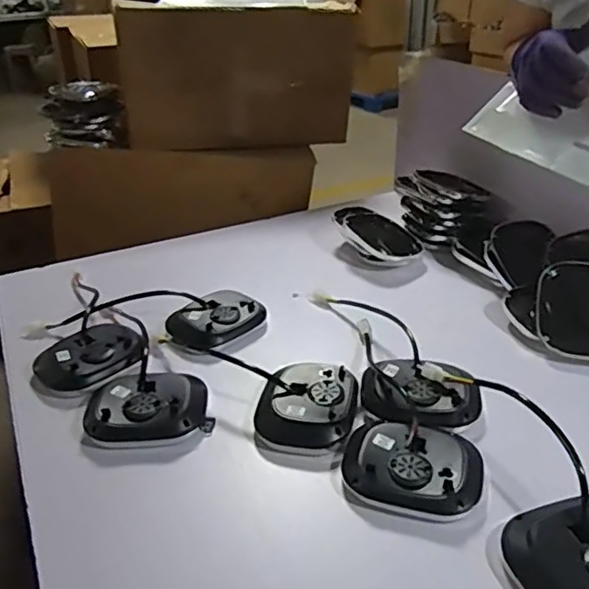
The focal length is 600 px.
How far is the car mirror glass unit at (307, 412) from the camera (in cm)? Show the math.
Edges: (255, 408), (357, 408)
Physical span ~ 12.2 cm
Span in the image = 357 - 255 = 102 px
Depth = focal length * physical span / span in the image = 600 * 12.2 / 102 = 71.8 cm
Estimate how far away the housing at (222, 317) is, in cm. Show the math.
Edges: (172, 342), (256, 300)
Physical span ~ 13.8 cm
Span in the image = sqrt((256 - 172)**2 + (342 - 300)**2) = 94 px
Depth = focal length * physical span / span in the image = 600 * 13.8 / 94 = 88.1 cm
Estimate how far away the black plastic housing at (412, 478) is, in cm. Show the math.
Edges: (342, 457), (484, 484)
Physical span ~ 15.3 cm
Span in the image = sqrt((484 - 342)**2 + (484 - 457)**2) = 145 px
Depth = focal length * physical span / span in the image = 600 * 15.3 / 145 = 63.3 cm
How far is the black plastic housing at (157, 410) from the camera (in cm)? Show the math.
Edges: (82, 429), (214, 418)
Physical span ~ 15.9 cm
Span in the image = sqrt((214 - 82)**2 + (429 - 418)**2) = 132 px
Depth = focal length * physical span / span in the image = 600 * 15.9 / 132 = 72.3 cm
